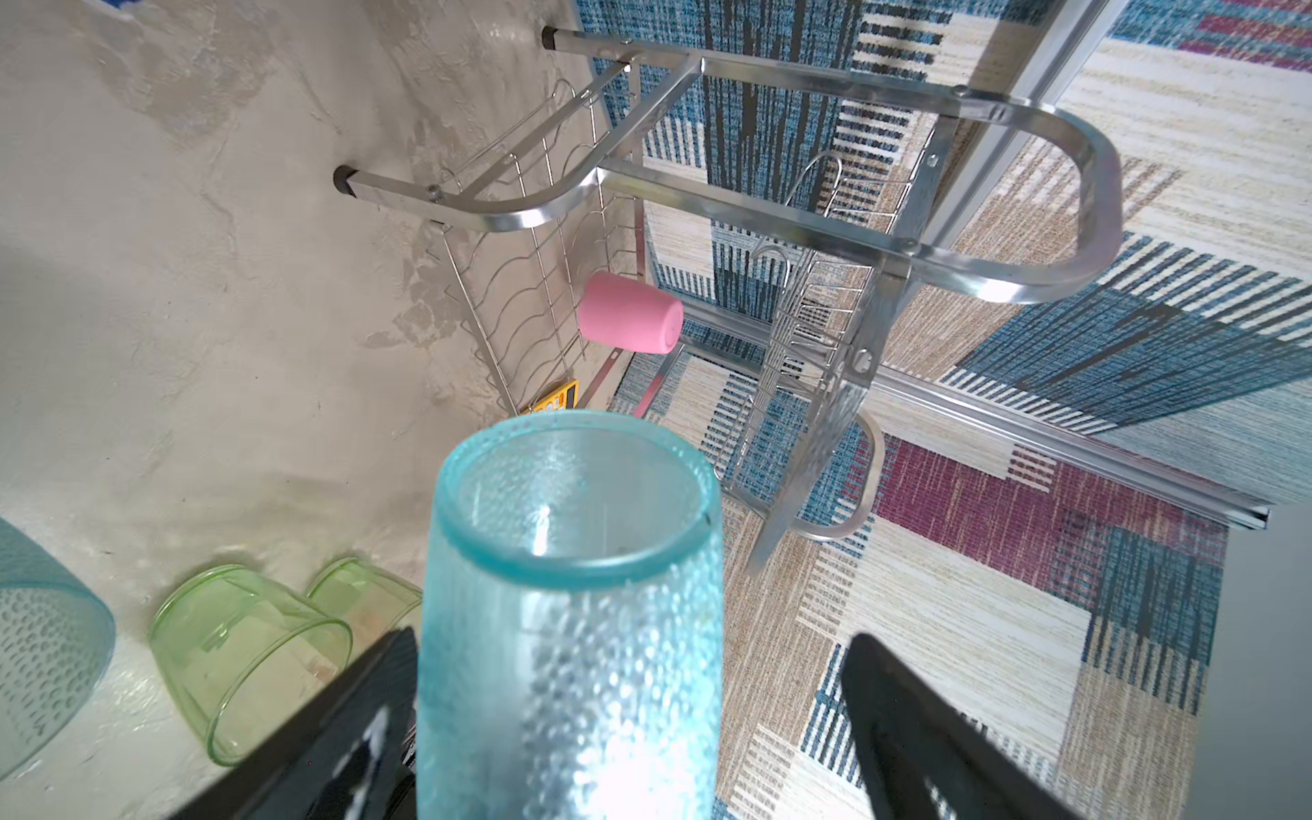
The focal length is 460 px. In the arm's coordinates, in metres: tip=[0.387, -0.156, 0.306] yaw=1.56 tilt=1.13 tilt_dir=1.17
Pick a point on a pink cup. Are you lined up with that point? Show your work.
Pink cup: at (630, 312)
Where the gripper would land, going straight down: left of the image
Gap right in the image ≈ 0.339 m
Gap up in the image ≈ -0.203 m
Image right, in the arm's axes = (cos(yaw), sin(yaw)) = (cos(1.56), sin(1.56)) = (0.011, 1.000)
Image up, in the arm's axes = (-sin(yaw), cos(yaw)) = (-1.000, 0.011)
Move = gap right × image right + gap up × image up = 0.339 × (0.011, 1.000) + (-0.203) × (-1.000, 0.011) = (0.207, 0.337) m
Target = tip + move = (0.387, -0.156) + (0.207, 0.337) = (0.594, 0.181) m
Length of the move = √(0.207² + 0.337²) = 0.395 m
Lined up (within 0.02 m)? 0.395 ≥ 0.02, so no
